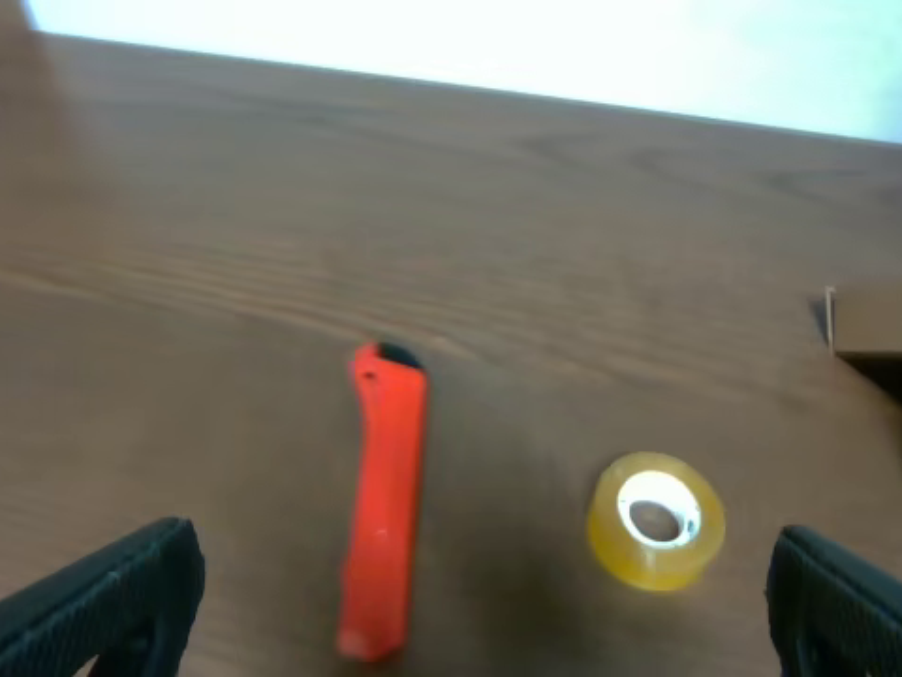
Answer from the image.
Operator: In this photo, with respect to the yellow tape roll, does the red box cutter appear left or right?
Robot: left
Operator: The red box cutter stays where it is. Does the yellow tape roll need to move up or down in the image to get there?
Robot: up
Operator: With the gripper camera view in mind, would the yellow tape roll be wider than 8.3 centimeters? Write 1 for yes and 0 for no.
Robot: 0
